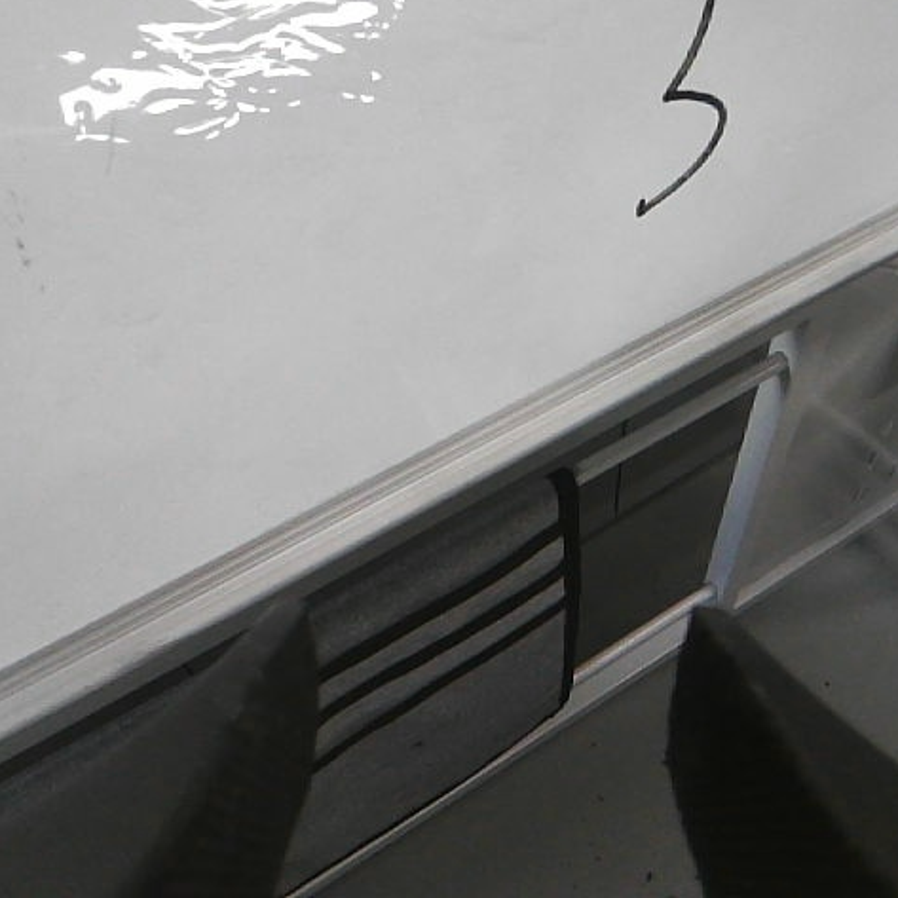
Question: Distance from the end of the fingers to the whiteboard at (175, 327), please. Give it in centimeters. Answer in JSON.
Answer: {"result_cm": 19.3}

